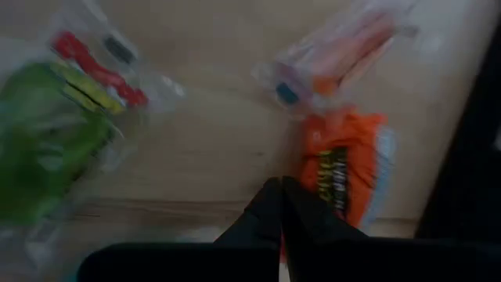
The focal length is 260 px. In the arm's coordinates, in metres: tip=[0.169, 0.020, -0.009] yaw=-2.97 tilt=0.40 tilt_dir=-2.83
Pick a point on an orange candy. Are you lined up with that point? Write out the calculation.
Orange candy: pixel (340, 169)
Going straight down, the gripper lands at: (273, 182)
Offset right in the picture ≈ 0.026 m
Offset up in the picture ≈ 0.007 m
Picture right, in the arm's axes = (cos(yaw), sin(yaw)) = (cos(-2.97), sin(-2.97)) = (-0.985, -0.171)
Picture up, in the arm's axes = (-sin(yaw), cos(yaw)) = (0.171, -0.985)
Move = offset right × picture right + offset up × picture up = 0.026 × (-0.985, -0.171) + 0.007 × (0.171, -0.985) = (-0.024, -0.011) m
Goal = tip + move = (0.169, 0.020) + (-0.024, -0.011) = (0.145, 0.009) m
Length of the move = √((-0.024)² + (-0.011)²) = 0.026 m
Lined up (within 0.02 m)? 0.026 ≥ 0.02, so no
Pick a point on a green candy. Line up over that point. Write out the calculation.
Green candy: pixel (47, 149)
Going straight down, the gripper lands at: (273, 182)
Offset right in the picture ≈ -0.074 m
Offset up in the picture ≈ 0.028 m
Picture right, in the arm's axes = (cos(yaw), sin(yaw)) = (cos(-2.97), sin(-2.97)) = (-0.985, -0.171)
Picture up, in the arm's axes = (-sin(yaw), cos(yaw)) = (0.171, -0.985)
Move = offset right × picture right + offset up × picture up = -0.074 × (-0.985, -0.171) + 0.028 × (0.171, -0.985) = (0.078, -0.015) m
Goal = tip + move = (0.169, 0.020) + (0.078, -0.015) = (0.247, 0.005) m
Length of the move = √(0.078² + (-0.015)²) = 0.079 m
Already lined up (within 0.02 m)? 0.079 ≥ 0.02, so no
